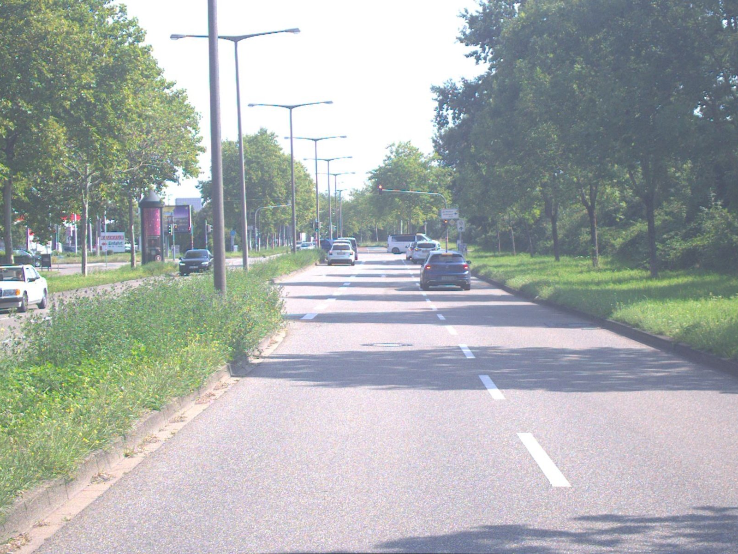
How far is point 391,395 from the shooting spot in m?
16.3

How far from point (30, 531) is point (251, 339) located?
442 inches

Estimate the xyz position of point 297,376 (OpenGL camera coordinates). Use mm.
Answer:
(-837, -1163, -18547)

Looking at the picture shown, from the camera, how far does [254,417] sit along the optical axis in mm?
14143

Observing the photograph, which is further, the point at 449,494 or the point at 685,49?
the point at 685,49

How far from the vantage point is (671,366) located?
806 inches

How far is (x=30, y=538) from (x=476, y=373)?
11.4 metres

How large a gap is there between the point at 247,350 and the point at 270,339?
2.73m

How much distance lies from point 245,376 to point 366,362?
2672 mm

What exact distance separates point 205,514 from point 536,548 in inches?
80.7

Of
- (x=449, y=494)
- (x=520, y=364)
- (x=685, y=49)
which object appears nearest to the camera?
(x=449, y=494)

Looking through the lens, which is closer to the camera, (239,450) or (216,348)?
(239,450)

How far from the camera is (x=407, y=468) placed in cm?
1081

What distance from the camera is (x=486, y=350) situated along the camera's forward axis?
23.3 m

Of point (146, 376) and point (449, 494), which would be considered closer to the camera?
point (449, 494)

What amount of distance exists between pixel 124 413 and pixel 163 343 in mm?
4808

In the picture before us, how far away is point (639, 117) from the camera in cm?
3785

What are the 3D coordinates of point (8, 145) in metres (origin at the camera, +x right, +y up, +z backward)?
(-12.31, 4.47, -53.90)

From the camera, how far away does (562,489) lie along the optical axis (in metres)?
10.1

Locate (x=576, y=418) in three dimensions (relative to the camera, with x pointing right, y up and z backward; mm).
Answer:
(1883, -1269, -14351)

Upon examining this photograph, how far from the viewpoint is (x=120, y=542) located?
808cm

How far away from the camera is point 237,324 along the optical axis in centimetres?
1896

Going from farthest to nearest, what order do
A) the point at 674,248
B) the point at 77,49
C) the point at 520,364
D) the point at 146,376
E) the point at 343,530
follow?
the point at 674,248, the point at 77,49, the point at 520,364, the point at 146,376, the point at 343,530
